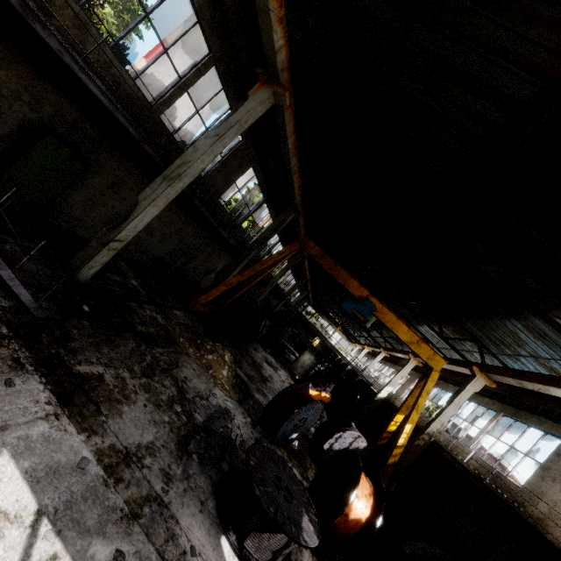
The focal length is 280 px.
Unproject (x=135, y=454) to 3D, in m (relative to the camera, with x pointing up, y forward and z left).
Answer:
(-2.94, 4.73, 2.45)

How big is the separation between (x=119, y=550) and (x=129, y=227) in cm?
663

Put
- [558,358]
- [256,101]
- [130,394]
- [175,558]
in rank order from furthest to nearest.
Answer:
[558,358] > [256,101] > [130,394] > [175,558]

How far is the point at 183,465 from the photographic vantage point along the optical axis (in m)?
5.40

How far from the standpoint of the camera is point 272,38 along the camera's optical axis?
21.8 feet

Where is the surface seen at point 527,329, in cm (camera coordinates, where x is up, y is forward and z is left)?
(-190, 1096, -964)

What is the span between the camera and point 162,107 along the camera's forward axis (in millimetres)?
9078

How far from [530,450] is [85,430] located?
16.2 m

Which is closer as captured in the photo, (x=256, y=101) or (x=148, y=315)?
(x=256, y=101)

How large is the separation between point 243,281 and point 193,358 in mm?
16267

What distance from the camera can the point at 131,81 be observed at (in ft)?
26.0

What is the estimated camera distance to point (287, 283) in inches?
1734

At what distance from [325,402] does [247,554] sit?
54.2 feet

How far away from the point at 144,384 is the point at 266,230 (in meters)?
10.7

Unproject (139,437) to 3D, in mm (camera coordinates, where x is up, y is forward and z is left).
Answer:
(-2857, 5094, 2555)

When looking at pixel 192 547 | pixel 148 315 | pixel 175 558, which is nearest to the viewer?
pixel 175 558

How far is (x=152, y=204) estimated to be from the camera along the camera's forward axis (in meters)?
7.60

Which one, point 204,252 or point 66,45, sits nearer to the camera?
point 66,45

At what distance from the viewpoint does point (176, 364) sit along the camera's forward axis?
845 centimetres

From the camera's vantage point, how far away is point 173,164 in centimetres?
768

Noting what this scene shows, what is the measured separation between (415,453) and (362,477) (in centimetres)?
716

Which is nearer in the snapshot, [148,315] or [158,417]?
[158,417]

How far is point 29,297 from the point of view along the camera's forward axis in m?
4.98
